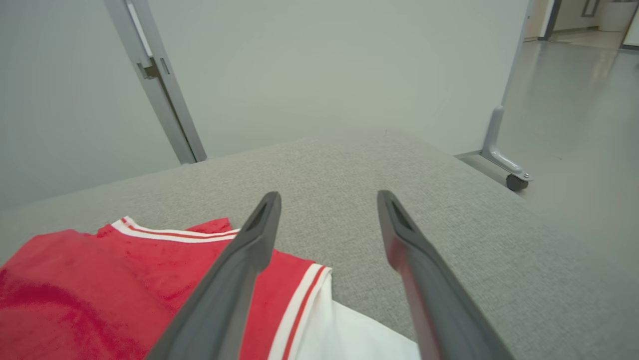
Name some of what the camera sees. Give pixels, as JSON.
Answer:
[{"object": "garment", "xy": [100, 295]}]

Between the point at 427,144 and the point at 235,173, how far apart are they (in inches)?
11.84

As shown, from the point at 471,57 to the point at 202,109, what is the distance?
0.800 m

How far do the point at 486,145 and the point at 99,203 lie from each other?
1126mm

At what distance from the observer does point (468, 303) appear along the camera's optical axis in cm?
6.2

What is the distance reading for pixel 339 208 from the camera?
26.7 centimetres

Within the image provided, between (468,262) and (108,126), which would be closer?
(468,262)

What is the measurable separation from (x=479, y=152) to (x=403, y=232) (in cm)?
107.9

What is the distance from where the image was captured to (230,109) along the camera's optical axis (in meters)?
0.648

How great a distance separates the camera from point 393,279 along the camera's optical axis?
19.6cm

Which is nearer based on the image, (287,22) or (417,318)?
(417,318)

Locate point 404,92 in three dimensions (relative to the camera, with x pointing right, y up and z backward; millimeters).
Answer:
(260, 267, -753)

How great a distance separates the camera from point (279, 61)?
62.1cm

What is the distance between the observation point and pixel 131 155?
2.072 feet

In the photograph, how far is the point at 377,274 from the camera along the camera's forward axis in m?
0.201

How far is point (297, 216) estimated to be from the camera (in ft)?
0.858

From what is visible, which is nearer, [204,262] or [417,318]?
[417,318]

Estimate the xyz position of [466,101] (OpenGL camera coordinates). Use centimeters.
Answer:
(50.1, 26.5, -83.0)
